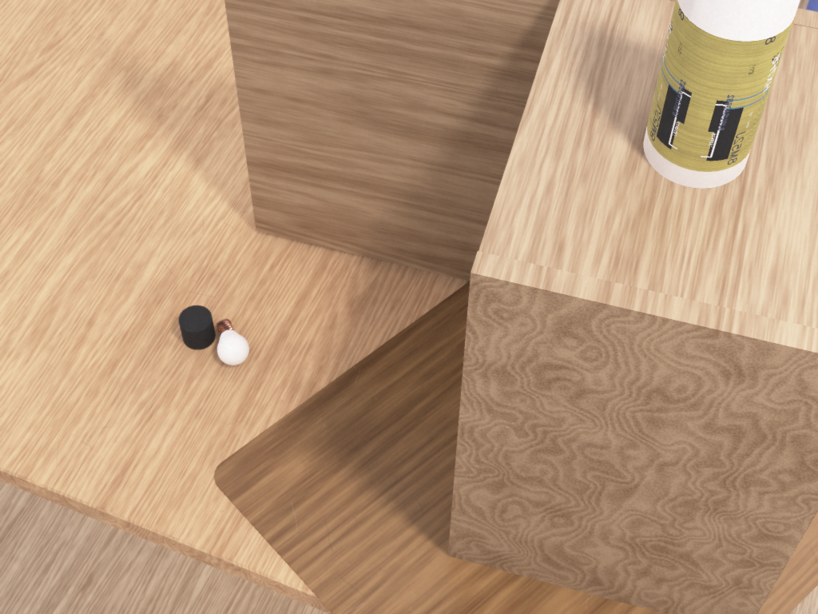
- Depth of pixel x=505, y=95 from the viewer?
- 39.9 inches
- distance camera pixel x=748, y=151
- 30.6 inches
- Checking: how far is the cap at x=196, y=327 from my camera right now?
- 45.4 inches
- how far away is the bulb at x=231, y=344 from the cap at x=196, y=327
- 1.5 inches
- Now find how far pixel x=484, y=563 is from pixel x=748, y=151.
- 17.0 inches
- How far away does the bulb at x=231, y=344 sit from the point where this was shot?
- 45.1 inches
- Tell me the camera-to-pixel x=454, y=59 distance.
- 39.3 inches
